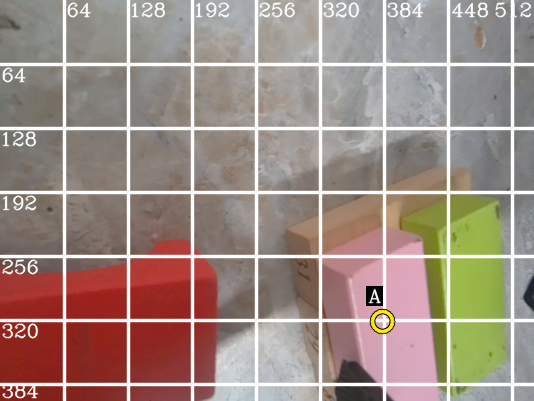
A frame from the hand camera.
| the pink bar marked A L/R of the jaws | right |
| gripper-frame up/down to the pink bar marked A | 1.3 cm up |
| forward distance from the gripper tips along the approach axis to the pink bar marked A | 0.8 cm |
